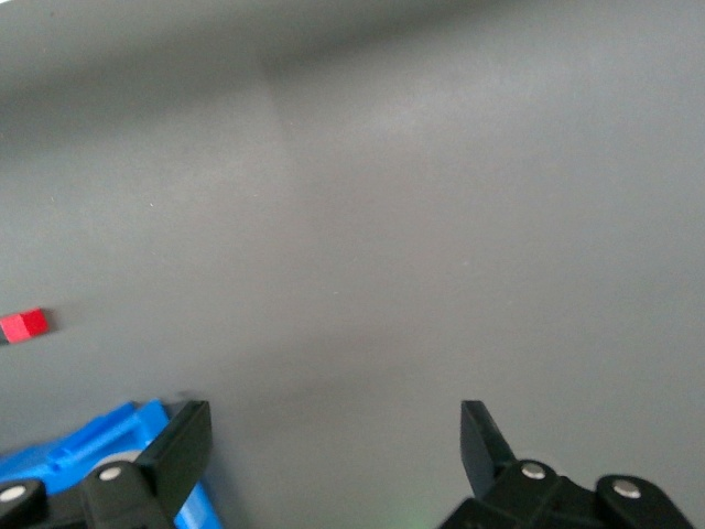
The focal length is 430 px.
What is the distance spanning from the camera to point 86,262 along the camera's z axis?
0.631m

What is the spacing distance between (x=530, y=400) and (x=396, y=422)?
0.205 meters

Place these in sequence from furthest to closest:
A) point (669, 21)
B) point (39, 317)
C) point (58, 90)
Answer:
point (39, 317) → point (58, 90) → point (669, 21)

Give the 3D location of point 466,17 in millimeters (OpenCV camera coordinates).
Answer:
(143, -320, 544)

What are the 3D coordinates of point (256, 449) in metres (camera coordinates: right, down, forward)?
(-0.158, 0.291, 0.675)

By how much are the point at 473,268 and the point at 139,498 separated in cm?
55.6

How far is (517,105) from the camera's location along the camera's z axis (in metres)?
0.560

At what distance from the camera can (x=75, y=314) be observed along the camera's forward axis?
2.125ft

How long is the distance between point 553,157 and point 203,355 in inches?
22.79

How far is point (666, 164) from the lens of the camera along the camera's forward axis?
565 millimetres

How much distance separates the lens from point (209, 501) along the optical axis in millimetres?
697

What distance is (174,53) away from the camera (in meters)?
0.569

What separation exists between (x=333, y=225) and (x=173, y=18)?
13.64 inches

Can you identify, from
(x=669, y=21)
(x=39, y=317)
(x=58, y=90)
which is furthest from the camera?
(x=39, y=317)

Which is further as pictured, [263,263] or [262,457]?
[262,457]

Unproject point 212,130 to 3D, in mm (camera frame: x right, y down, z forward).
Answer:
(-198, -187, 586)

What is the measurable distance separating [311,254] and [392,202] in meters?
0.137

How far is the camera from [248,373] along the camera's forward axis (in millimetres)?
651

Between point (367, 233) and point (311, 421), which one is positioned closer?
point (367, 233)

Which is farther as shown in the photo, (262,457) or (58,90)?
(262,457)

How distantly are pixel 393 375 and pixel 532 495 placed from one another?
55.7 centimetres

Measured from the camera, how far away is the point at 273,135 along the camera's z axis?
0.583 metres

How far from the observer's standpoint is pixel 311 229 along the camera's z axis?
23.81 inches
